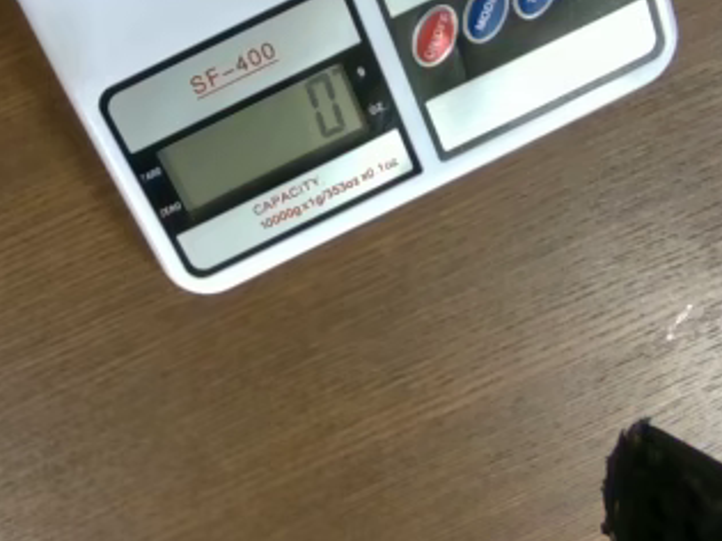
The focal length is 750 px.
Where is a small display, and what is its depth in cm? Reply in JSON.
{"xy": [303, 118], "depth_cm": 19.0}
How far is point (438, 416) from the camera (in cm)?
22.8
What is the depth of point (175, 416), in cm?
22.0
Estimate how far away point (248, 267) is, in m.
0.199
